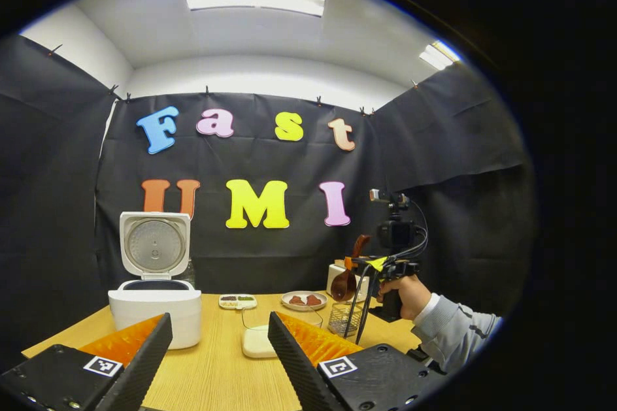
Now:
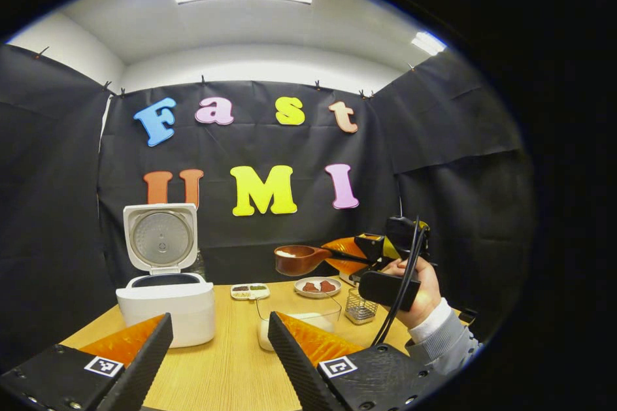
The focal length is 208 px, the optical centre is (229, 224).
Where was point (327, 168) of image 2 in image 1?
[321, 186]
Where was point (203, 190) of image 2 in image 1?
[199, 201]
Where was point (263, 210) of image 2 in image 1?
[255, 224]
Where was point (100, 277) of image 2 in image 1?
[91, 278]
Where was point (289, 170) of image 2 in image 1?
[283, 185]
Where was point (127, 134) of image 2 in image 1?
[128, 140]
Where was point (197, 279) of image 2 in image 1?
[187, 287]
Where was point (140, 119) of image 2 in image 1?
[143, 126]
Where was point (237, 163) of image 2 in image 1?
[233, 176]
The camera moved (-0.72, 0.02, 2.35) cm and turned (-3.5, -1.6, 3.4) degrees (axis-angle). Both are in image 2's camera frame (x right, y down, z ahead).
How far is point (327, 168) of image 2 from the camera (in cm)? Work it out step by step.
Match in image 1: (321, 186)
Lens distortion: too large to triangulate
Depth ≈ 101.0 cm
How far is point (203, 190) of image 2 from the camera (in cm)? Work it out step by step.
Match in image 1: (199, 201)
Lens distortion: small
Without the rotation = (199, 201) rotated by (3.5, 1.6, -3.4) degrees = (203, 190)
Parallax in x = 203 - 203 = 0 px, too small to triangulate
Depth ≈ 102.1 cm
